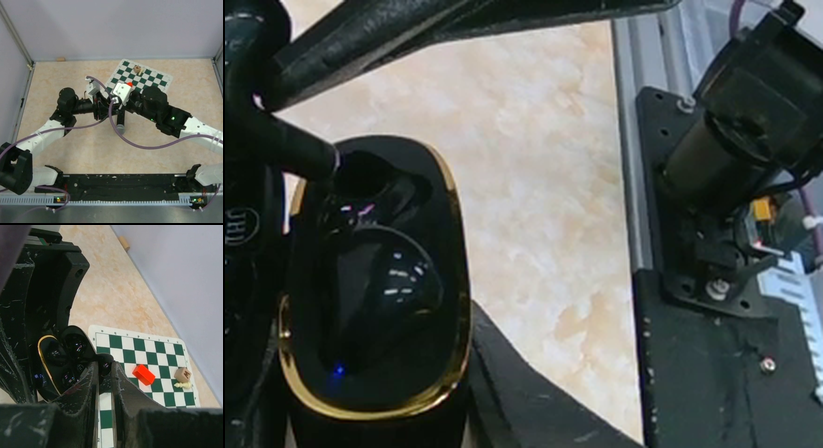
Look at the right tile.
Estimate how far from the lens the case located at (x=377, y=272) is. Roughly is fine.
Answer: Maybe 9 cm.
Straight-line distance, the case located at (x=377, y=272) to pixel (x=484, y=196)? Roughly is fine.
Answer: It's about 43 cm.
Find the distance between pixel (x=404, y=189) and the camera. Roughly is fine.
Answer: Its depth is about 11 cm.
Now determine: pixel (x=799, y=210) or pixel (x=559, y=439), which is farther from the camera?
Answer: It would be pixel (x=799, y=210).
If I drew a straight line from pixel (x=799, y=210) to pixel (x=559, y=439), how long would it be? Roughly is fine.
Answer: About 57 cm, straight-line.
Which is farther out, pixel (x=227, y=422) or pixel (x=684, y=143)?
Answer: Farther: pixel (x=684, y=143)
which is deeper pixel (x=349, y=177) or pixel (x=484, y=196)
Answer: Pixel (x=484, y=196), I'd say.
